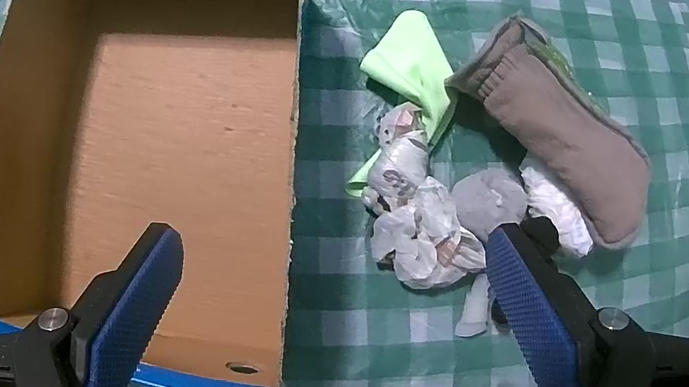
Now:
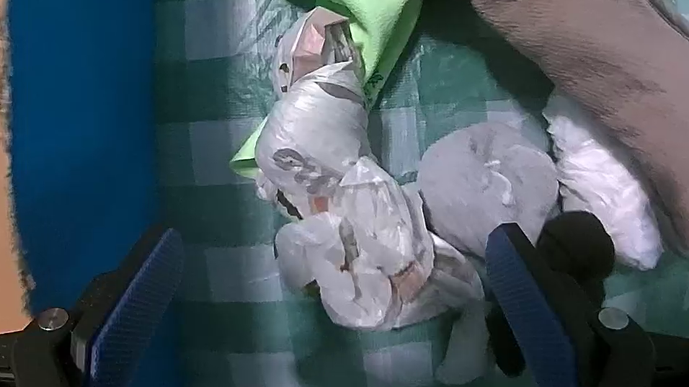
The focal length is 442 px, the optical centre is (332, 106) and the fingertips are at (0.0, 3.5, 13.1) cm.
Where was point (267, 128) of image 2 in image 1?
[378, 161]
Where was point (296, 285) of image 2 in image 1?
[377, 259]
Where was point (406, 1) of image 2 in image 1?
[450, 103]
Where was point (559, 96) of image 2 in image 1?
[528, 156]
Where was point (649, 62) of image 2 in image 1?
[580, 138]
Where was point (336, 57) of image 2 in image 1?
[416, 128]
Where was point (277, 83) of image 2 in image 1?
[381, 139]
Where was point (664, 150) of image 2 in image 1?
[587, 184]
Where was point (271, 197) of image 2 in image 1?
[373, 200]
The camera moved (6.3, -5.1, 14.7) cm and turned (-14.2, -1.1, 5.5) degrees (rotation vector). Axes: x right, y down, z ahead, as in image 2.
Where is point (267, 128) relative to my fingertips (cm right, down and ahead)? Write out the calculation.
Same point in image 1: (378, 161)
Lens distortion: small
Corrected for the turn = (378, 161) rotated by (14.2, 1.1, -5.5) degrees = (386, 46)
Disparity in x = 386 - 267 = 119 px
Pixels from centre = 386 - 332 = 54 px
Depth = (focal length * move right - pixels from centre * move ahead) / disparity = (442 * 6.3 - 54 * 14.7) / 119 = (2784.6 - 793.8) / 119 = 1990.8 / 119 = 16.7 cm
Right of the camera = (x - centre x) * depth / focal length = (267 - 332) * 16.7 / 442 = -2.5 cm
Down from the camera = (y - centre y) * depth / focal length = (128 - 106) * 16.7 / 442 = 0.8 cm
Offset = (right, down, depth) - fingertips = (-2.5, 0.8, 16.7) - (0.0, 3.5, 13.1) = (-2.5, -2.7, 3.6) cm
Between the fingers? no
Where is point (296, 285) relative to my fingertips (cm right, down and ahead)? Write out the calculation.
Same point in image 1: (377, 259)
Lens distortion: small
Corrected for the turn = (377, 259) rotated by (14.2, 1.1, -5.5) degrees = (392, 139)
Disparity in y = 139 - 285 = -146 px
Pixels from centre = 139 - 106 = 33 px
Depth = (focal length * move down - pixels from centre * move ahead) / disparity = (442 * (-5.1) - 33 * 14.7) / (-146) = (-2254.2 - 485.1) / (-146) = -2739.3 / (-146) = 18.8 cm
Right of the camera ≈ -1.6 cm
Down from the camera ≈ 8.0 cm
Offset = (right, down, depth) - fingertips = (-1.6, 8.0, 18.8) - (0.0, 3.5, 13.1) = (-1.6, 4.5, 5.7) cm
Between the fingers? no
